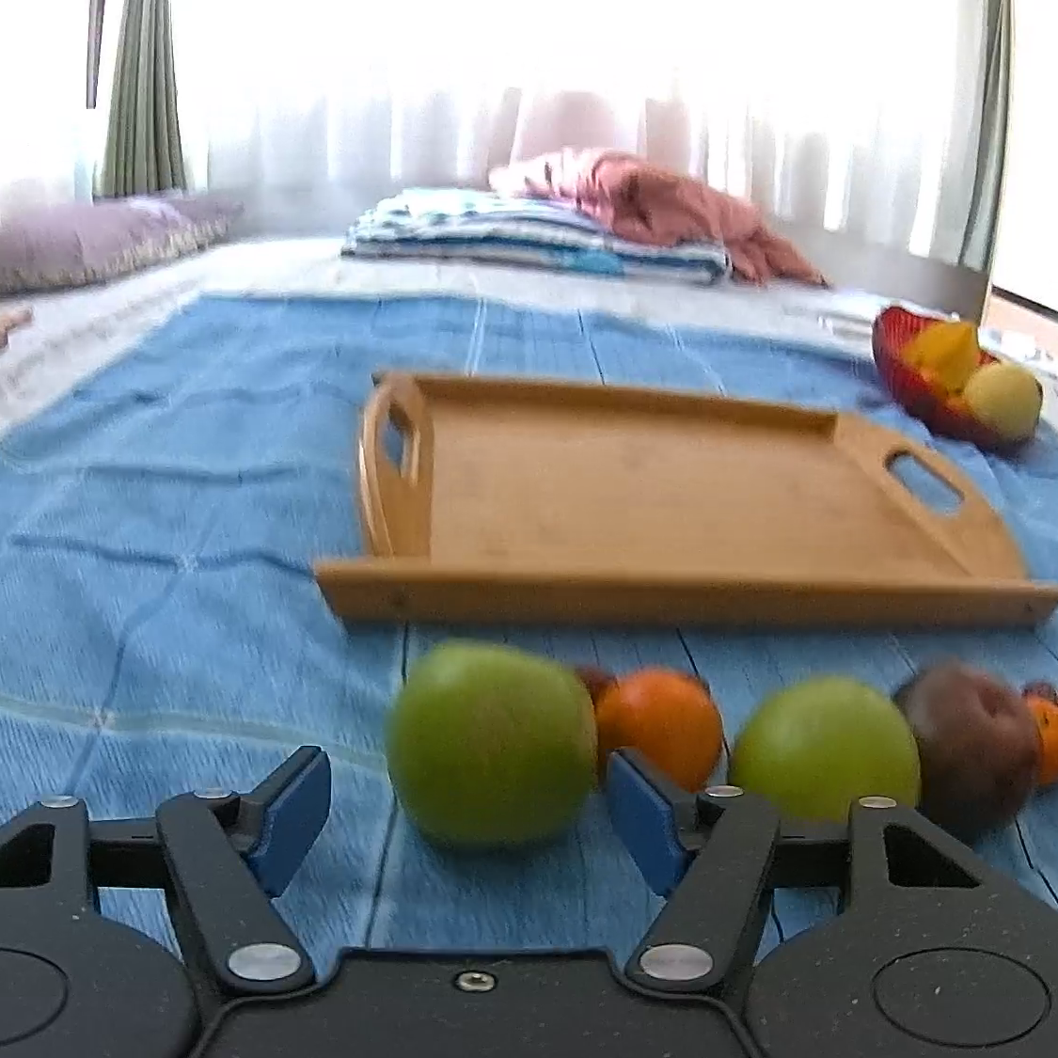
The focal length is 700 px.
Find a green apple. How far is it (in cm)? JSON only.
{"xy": [490, 736], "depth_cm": 16.3}
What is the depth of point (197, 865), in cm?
7.8
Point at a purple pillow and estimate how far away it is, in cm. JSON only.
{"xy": [67, 244], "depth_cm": 101.1}
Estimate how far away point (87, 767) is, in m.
0.20
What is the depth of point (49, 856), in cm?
8.0
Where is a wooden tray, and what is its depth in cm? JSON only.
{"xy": [563, 503], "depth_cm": 34.9}
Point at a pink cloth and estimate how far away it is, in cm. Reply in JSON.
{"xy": [653, 206], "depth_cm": 109.8}
